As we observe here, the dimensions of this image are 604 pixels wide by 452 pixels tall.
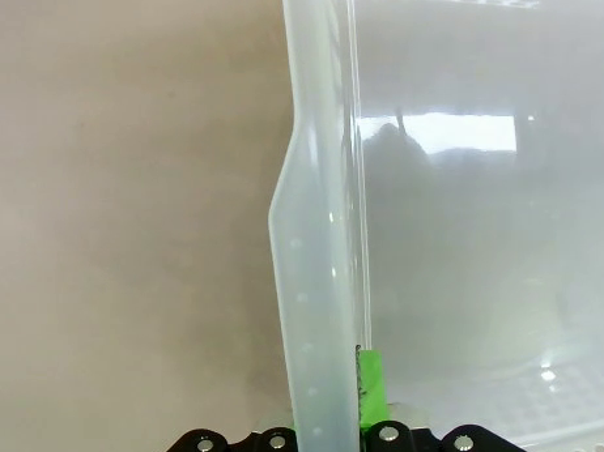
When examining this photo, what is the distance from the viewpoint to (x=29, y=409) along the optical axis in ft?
0.604

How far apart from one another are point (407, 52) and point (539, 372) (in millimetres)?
144

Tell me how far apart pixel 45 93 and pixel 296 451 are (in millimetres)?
150

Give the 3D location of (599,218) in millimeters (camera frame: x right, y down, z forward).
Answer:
(123, -4, 170)

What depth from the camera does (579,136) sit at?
16.1 cm

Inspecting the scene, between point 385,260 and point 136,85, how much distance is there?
4.37 inches

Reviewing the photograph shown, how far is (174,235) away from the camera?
169mm

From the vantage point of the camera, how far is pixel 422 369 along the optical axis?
0.616 ft

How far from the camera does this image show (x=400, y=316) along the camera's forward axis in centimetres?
18.2

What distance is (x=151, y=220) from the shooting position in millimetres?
167

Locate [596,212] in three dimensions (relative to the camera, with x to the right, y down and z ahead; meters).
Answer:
(0.121, -0.006, 0.169)

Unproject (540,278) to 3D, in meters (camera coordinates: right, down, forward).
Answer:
(0.097, 0.021, 0.176)

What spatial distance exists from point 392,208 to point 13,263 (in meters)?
0.152

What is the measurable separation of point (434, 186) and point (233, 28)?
0.297ft

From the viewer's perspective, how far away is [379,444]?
93 millimetres

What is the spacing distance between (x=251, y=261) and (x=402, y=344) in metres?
0.070

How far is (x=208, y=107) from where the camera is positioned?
0.159 m

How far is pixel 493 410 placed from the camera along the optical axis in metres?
0.186
